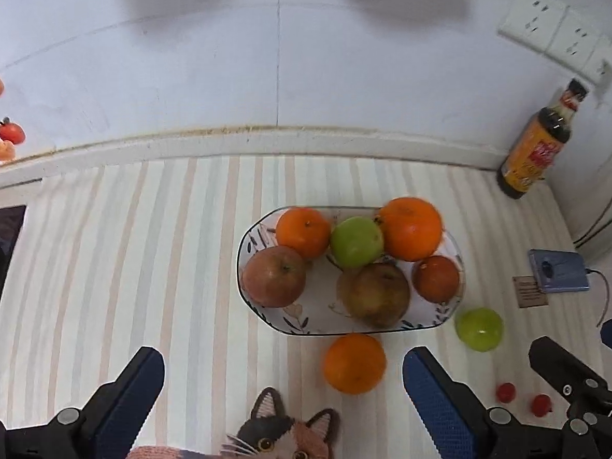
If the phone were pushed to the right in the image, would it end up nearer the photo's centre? no
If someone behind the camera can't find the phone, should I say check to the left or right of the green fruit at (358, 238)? right
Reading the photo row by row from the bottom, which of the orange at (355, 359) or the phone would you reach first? the orange
